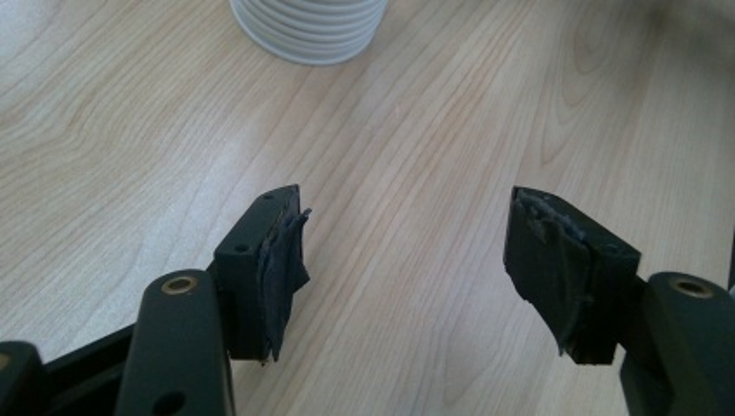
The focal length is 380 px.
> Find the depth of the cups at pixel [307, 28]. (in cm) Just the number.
15.5
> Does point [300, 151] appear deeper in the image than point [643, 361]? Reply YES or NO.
YES
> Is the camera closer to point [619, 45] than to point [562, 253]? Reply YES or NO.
NO
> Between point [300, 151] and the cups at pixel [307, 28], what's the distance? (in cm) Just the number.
5.1
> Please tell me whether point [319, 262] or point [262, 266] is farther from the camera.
point [319, 262]
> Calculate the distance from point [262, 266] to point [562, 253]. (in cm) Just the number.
6.2
